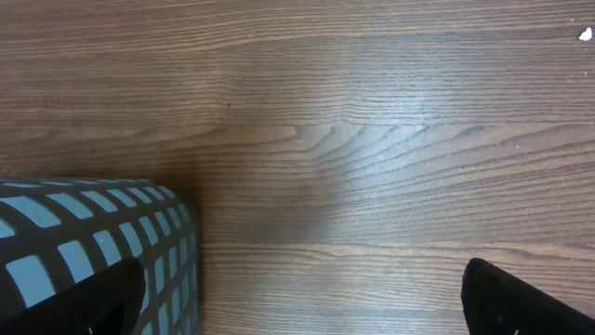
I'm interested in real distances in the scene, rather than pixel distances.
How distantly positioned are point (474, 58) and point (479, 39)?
0.018 metres

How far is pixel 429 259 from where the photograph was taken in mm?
313

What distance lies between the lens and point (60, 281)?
12.5cm

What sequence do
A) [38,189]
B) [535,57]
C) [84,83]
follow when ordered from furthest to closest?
1. [84,83]
2. [535,57]
3. [38,189]

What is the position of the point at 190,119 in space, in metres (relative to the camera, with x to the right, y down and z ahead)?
(-0.116, -0.052, 0.320)

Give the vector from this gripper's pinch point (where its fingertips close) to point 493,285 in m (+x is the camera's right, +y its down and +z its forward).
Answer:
(0.052, -0.003, -0.017)

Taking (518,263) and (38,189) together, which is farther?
(518,263)

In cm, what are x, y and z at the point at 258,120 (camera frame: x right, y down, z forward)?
(-4.2, -5.0, 31.5)

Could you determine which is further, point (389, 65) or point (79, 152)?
point (79, 152)

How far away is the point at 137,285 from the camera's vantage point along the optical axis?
0.088 meters

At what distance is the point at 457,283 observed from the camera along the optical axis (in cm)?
31.3

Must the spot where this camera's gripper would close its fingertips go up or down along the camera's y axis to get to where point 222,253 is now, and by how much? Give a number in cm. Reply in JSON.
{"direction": "down", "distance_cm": 5.9}

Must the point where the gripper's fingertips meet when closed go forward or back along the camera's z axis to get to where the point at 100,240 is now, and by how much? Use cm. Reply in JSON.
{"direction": "forward", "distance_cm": 6.1}

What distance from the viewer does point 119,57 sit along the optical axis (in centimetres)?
32.1

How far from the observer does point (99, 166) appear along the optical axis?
33.3cm

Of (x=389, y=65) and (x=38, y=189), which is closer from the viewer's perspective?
(x=38, y=189)

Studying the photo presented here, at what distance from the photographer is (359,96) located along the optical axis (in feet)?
1.001

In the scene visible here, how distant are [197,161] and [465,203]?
0.925 feet

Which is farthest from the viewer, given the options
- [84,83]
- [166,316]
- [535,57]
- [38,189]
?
[84,83]

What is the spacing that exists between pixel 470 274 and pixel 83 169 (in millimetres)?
383

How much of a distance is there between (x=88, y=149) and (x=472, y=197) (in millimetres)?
414

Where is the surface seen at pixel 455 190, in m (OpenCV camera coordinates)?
(0.159, 0.022, 0.306)

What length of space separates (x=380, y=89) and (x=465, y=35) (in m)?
0.096

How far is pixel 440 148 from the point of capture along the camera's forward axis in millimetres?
303

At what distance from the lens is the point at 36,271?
11.7cm

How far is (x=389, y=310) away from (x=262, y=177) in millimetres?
196

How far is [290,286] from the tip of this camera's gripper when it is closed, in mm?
250
